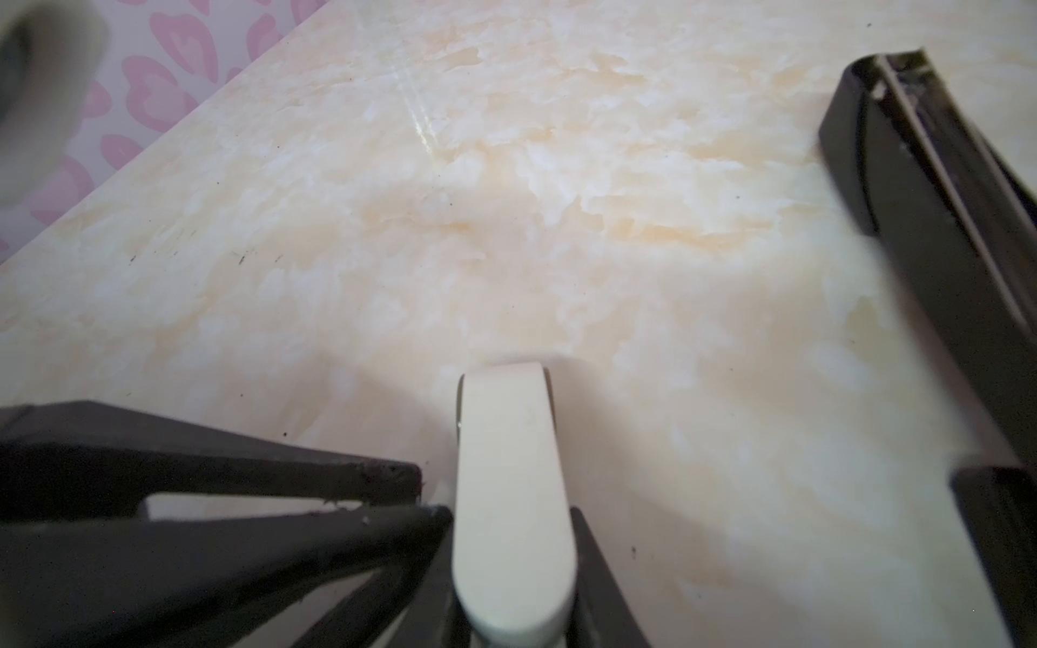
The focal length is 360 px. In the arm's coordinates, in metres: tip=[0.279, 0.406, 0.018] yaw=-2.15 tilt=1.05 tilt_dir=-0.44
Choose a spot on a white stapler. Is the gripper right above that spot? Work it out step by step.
White stapler: at (513, 477)
Going straight down, the gripper lands at: (511, 531)
Gap right in the picture ≈ 0.007 m
Gap up in the picture ≈ 0.008 m
Picture right, in the arm's axes = (cos(yaw), sin(yaw)) = (cos(-2.15), sin(-2.15)) = (-0.547, -0.837)
Picture up, in the arm's axes = (-sin(yaw), cos(yaw)) = (0.837, -0.547)
Move = gap right · picture right + gap up · picture up = 0.007 · (-0.547, -0.837) + 0.008 · (0.837, -0.547) = (0.003, -0.010) m
Target = tip + move = (0.279, 0.406) + (0.003, -0.010) = (0.282, 0.396) m
Distance to move = √(0.003² + (-0.010)²) = 0.010 m
Lined up (within 0.02 m)? 0.010 < 0.02, so yes
